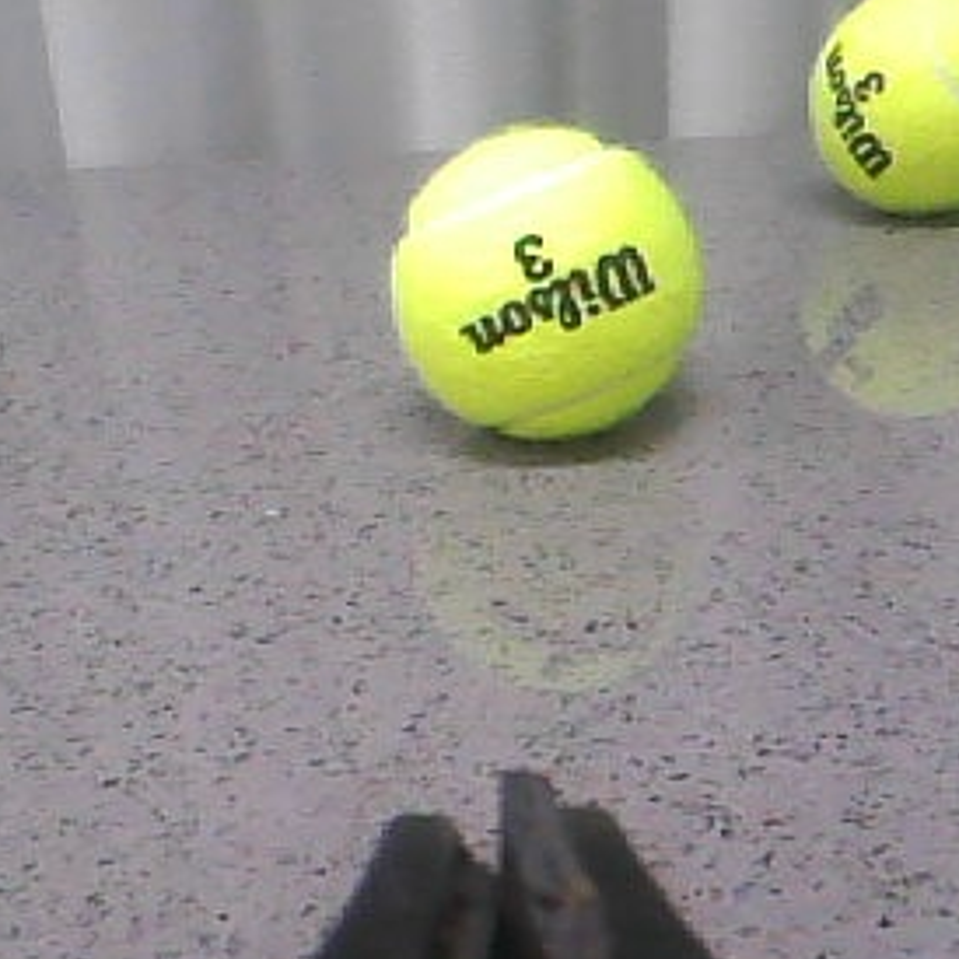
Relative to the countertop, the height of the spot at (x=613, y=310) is 0.036 metres.
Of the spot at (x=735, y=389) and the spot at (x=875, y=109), the spot at (x=875, y=109) is higher.
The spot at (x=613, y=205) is 0.055 metres above the countertop.
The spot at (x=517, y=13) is 0.046 metres above the countertop.
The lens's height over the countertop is 0.148 metres.
